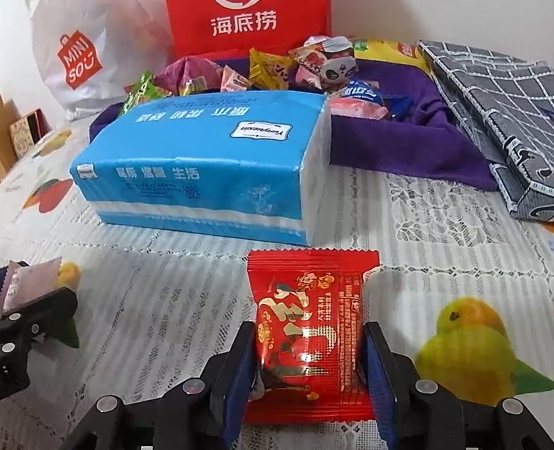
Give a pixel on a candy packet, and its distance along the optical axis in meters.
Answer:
(309, 337), 0.100 meters

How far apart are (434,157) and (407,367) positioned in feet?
0.511

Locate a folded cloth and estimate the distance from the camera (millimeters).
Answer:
[545, 129], 216 millimeters

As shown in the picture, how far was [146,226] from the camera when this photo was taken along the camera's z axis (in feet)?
0.602

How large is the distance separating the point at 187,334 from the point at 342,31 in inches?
19.38

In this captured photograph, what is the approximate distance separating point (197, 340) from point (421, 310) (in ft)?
0.346

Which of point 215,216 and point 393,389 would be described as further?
point 215,216

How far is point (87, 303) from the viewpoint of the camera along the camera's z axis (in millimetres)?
146

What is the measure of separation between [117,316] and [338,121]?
0.594ft

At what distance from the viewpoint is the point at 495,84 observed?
283 millimetres

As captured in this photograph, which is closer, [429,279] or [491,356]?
[491,356]

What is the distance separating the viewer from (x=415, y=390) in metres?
0.067

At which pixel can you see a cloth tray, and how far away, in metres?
[400, 143], 0.185 metres

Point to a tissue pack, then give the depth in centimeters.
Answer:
[207, 167], 13.1 centimeters

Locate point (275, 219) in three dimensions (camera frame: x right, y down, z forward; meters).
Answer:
(-0.001, -0.002, 0.145)

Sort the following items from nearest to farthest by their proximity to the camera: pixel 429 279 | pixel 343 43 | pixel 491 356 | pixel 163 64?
1. pixel 491 356
2. pixel 429 279
3. pixel 343 43
4. pixel 163 64

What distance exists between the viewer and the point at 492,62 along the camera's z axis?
0.298m

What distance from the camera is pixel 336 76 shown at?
10.33 inches

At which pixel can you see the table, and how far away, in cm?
[545,312], 10.7 cm

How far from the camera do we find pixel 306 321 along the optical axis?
0.103 meters

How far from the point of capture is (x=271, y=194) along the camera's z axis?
132 mm

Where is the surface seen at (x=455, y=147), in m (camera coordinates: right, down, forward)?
(0.122, -0.058, 0.176)

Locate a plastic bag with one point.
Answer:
[73,47]
